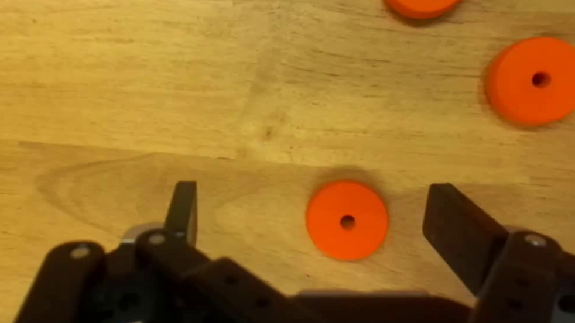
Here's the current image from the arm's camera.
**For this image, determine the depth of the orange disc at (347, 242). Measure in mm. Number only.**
195

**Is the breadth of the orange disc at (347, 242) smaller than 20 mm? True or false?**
False

